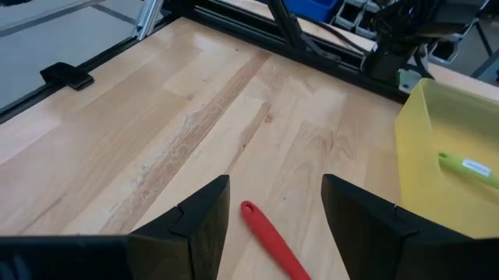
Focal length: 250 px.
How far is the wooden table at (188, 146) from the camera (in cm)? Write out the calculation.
Actual span ≈ 42.9 cm
Edges: (22, 112), (398, 189)
Apparent span = √((398 − 22)² + (189 − 112)²) = 384 px
Distance from the camera = focal length × actual span / apparent span = 250 × 42.9 / 384 = 27.9 cm
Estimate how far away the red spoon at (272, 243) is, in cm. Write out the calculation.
Actual span ≈ 1.9 cm
Edges: (264, 249), (282, 236)
Apparent span = √((282 − 264)² + (249 − 236)²) = 22 px
Distance from the camera = focal length × actual span / apparent span = 250 × 1.9 / 22 = 21.6 cm
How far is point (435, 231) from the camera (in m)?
0.060
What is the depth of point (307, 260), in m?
0.224
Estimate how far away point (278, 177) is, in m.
0.275
